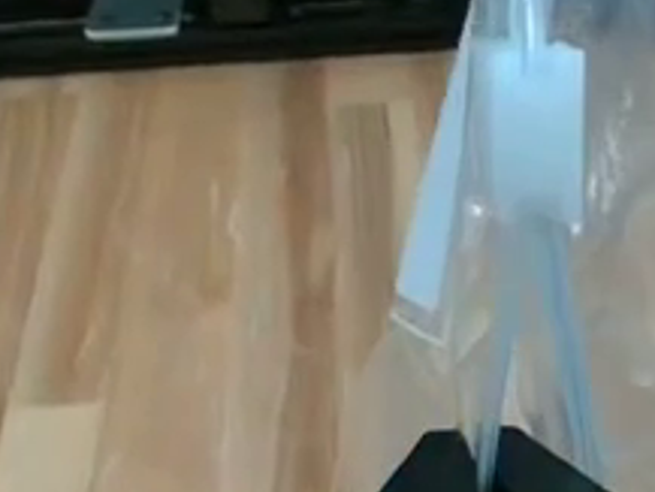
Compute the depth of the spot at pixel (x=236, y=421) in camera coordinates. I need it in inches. About 14.9 inches.
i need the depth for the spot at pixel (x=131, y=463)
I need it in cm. About 37.0 centimeters.
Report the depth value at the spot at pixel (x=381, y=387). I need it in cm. About 38.5 centimeters.
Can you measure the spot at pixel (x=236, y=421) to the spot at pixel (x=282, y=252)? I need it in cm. About 9.1 centimeters.
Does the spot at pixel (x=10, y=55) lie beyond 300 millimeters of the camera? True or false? True.
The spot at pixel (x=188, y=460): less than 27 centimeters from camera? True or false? False.
